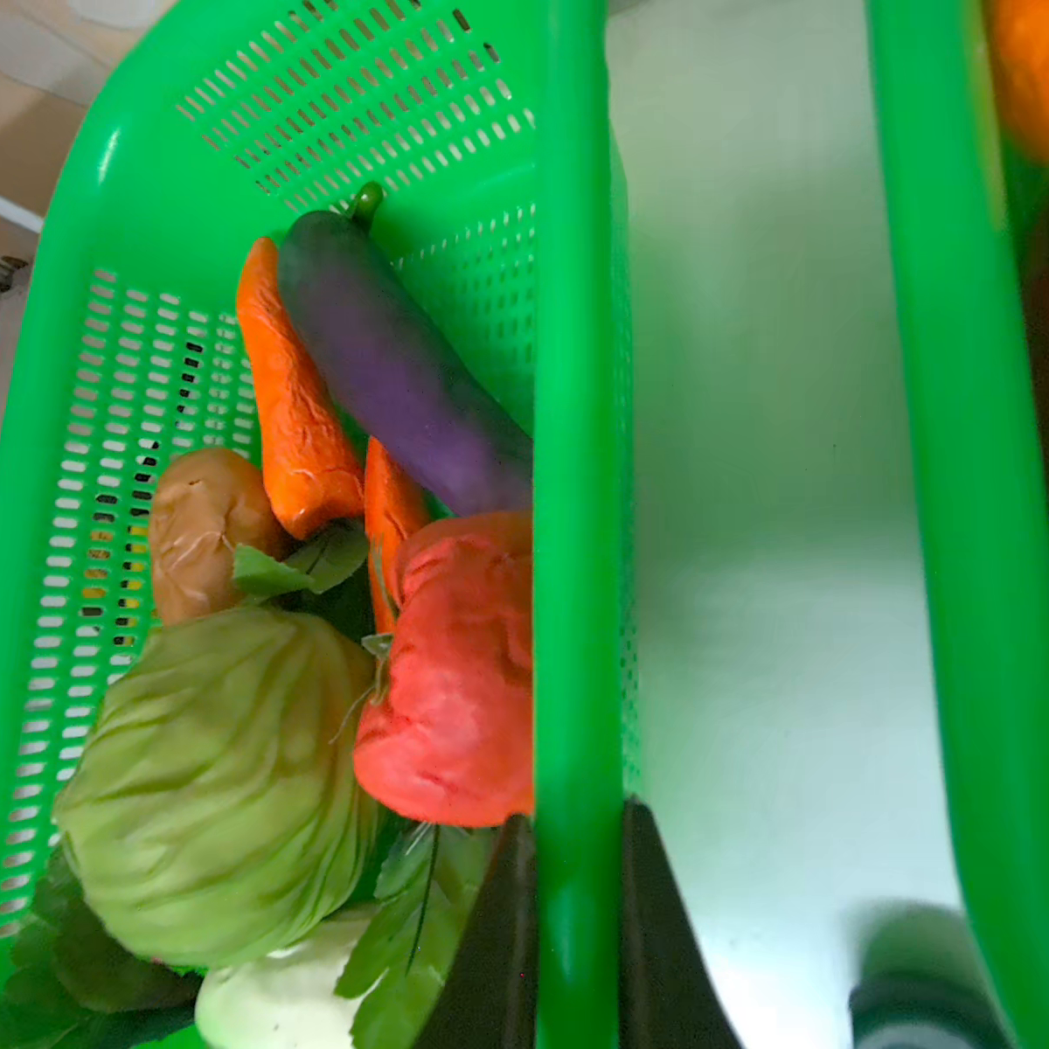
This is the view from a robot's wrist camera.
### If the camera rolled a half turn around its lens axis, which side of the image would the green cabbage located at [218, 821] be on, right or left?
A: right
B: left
A

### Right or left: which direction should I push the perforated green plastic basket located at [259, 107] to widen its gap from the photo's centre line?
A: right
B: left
B

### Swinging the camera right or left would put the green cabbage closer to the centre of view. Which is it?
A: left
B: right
A

